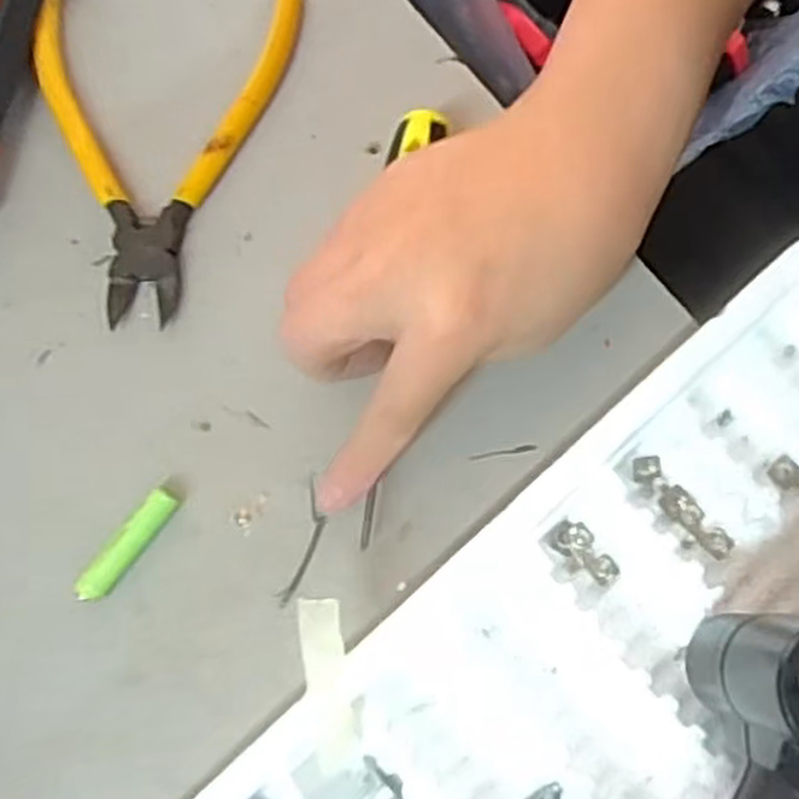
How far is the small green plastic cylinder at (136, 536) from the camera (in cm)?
30.8
